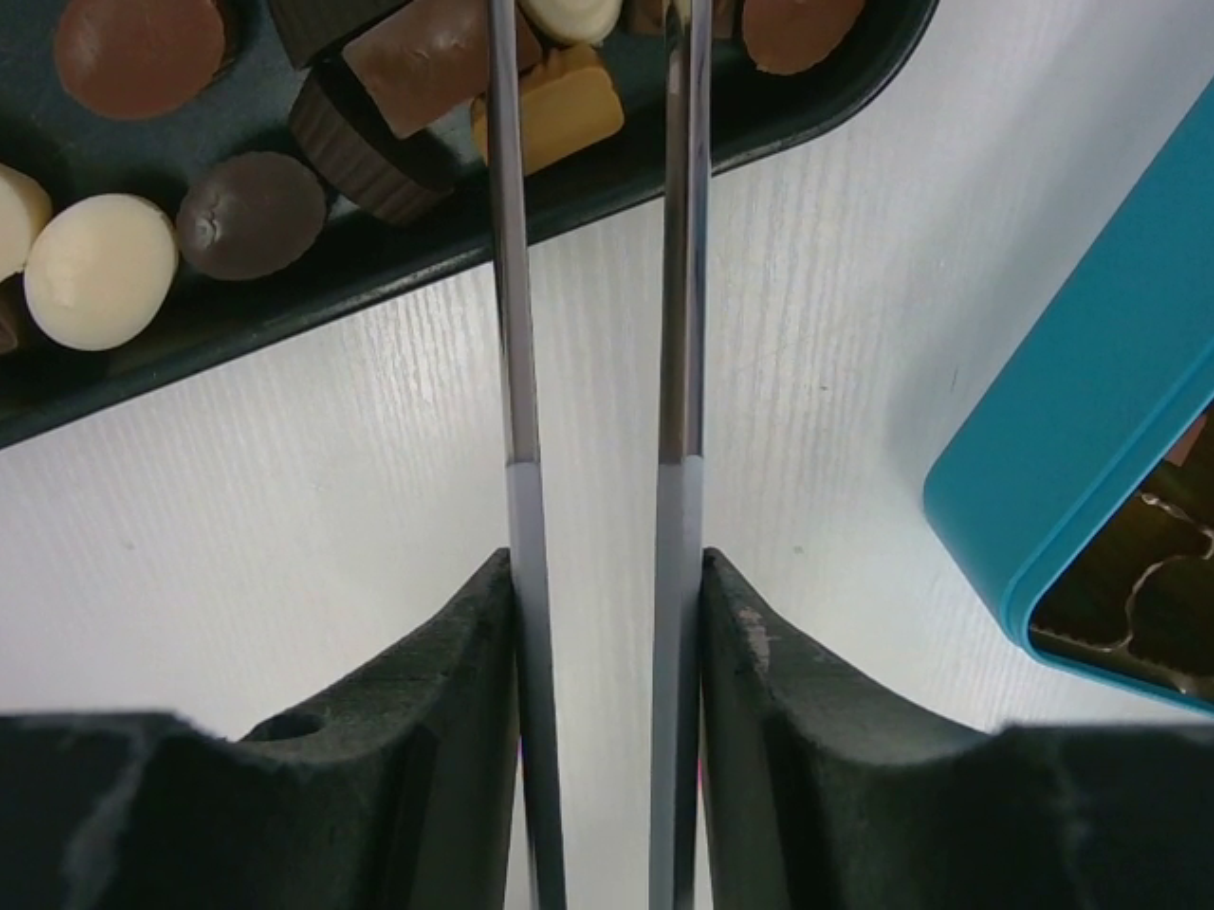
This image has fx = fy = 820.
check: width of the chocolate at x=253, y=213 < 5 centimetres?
Yes
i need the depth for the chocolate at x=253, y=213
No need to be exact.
18 centimetres
